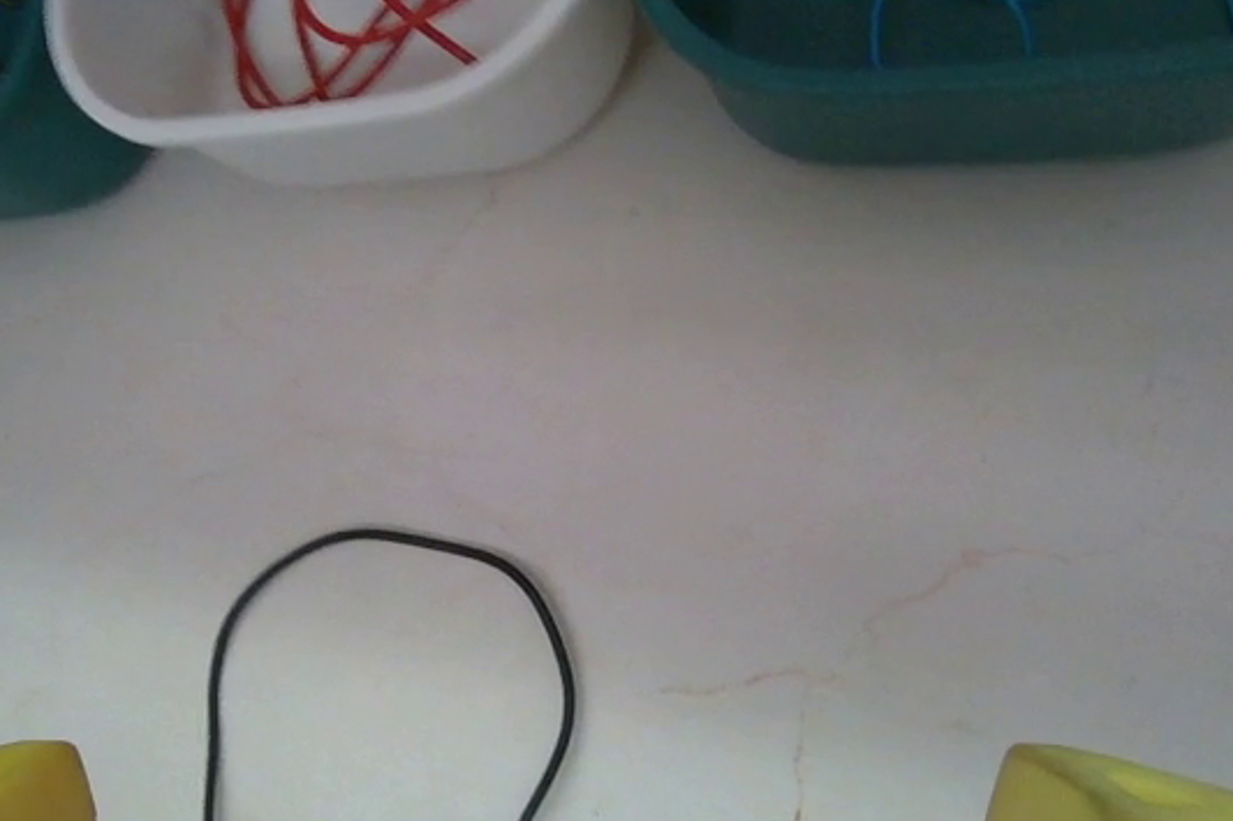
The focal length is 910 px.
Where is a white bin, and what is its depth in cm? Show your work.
Pixel: (373, 132)
Edges: (49, 48), (628, 48)
Size in pixels = 628 − 49 = 579 px
True size ≈ 15.7 cm
Distance = focal length × true size / size in pixels = 910 × 15.7 / 579 = 24.7 cm
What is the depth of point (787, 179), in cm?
24.0
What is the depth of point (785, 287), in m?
0.24
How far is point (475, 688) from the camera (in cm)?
25.5
